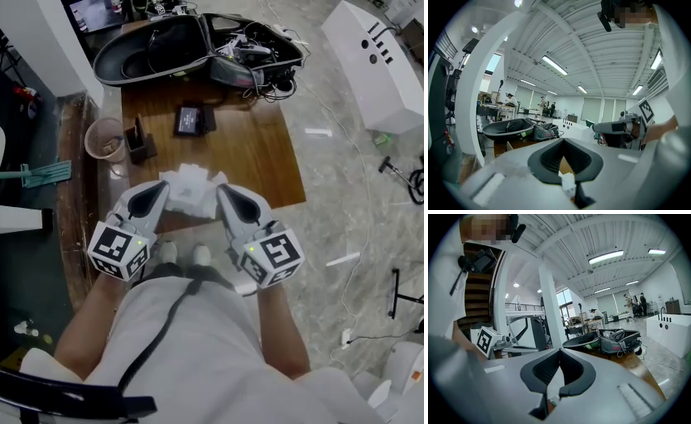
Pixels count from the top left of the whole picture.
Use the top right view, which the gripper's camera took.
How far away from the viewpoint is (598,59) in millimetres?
1558

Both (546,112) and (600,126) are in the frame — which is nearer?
(600,126)

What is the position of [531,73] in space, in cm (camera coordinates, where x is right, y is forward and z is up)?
(-181.2, 325.5, 200.4)

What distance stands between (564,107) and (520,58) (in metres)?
4.330

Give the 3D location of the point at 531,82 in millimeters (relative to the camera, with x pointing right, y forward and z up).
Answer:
(-2346, 4370, 1891)

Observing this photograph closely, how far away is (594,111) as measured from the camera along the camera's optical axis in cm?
422.9

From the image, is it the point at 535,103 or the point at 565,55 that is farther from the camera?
the point at 535,103

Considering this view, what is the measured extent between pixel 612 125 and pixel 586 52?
6.825ft

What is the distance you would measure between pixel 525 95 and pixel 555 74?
3263mm

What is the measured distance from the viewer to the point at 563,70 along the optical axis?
2.142 metres

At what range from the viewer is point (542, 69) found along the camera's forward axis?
97.07 inches

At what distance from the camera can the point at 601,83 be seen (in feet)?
9.508

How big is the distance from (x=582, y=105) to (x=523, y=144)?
15.049 ft

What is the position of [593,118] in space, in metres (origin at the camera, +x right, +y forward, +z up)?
(2.351, 4.210, -0.868)

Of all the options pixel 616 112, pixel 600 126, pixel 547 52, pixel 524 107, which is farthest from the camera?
pixel 524 107

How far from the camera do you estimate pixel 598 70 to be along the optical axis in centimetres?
206.4

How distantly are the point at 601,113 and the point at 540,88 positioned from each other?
522.6cm

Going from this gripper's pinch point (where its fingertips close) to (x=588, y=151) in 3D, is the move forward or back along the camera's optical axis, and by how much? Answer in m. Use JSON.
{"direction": "back", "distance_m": 0.054}

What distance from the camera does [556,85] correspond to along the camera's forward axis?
447.2 centimetres

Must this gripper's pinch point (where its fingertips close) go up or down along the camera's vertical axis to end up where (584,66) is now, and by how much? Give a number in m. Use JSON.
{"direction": "up", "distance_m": 1.605}

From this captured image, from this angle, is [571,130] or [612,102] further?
[612,102]

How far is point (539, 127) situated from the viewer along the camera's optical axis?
0.519 metres

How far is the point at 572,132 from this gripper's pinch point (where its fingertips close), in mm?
2158

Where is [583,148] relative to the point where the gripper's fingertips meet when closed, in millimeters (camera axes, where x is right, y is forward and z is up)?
(19, -46, 2)

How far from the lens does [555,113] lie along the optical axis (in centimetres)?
533.6

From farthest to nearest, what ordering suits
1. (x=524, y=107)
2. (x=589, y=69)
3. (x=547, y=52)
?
(x=524, y=107), (x=589, y=69), (x=547, y=52)

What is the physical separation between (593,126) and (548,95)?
213.33 inches
